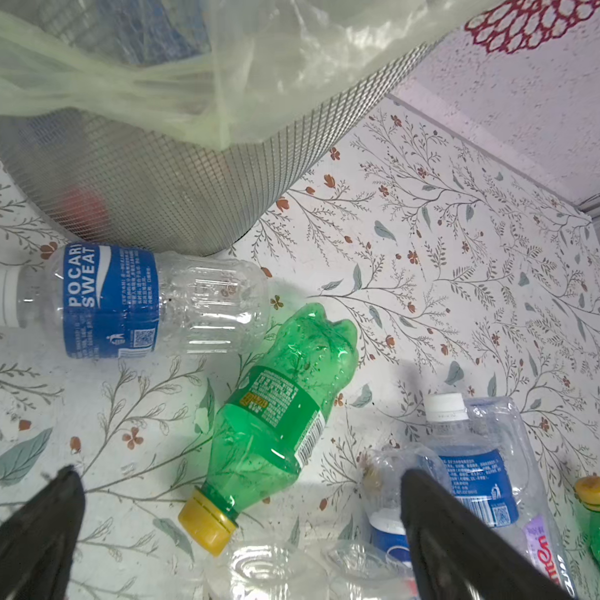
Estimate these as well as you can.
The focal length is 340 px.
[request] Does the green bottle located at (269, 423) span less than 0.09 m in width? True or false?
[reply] True.
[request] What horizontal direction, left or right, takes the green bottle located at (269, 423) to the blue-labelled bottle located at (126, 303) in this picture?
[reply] left
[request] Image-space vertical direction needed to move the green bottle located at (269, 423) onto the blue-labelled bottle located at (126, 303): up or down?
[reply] up
